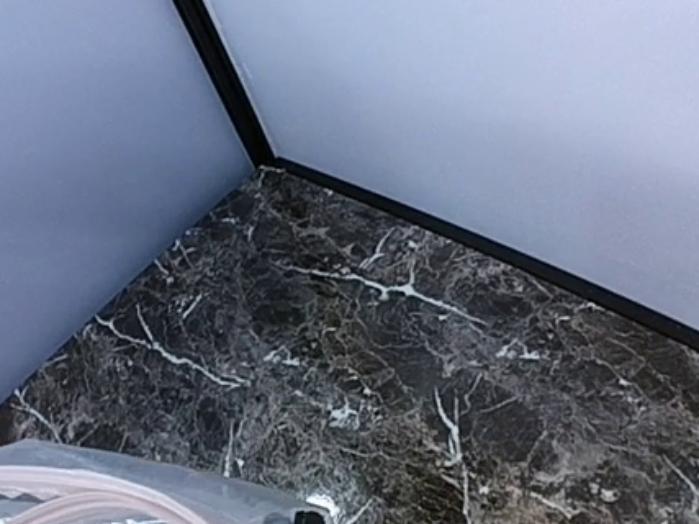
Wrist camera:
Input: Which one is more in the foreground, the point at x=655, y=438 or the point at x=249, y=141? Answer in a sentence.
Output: The point at x=655, y=438 is nearer the lens.
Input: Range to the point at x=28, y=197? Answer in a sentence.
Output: The depth is 0.648 meters.
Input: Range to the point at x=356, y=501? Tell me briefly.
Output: About 0.473 meters from the camera.
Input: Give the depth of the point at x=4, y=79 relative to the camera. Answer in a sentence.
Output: The depth is 0.569 meters.
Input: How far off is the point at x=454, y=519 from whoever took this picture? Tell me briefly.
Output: 0.439 meters or so.
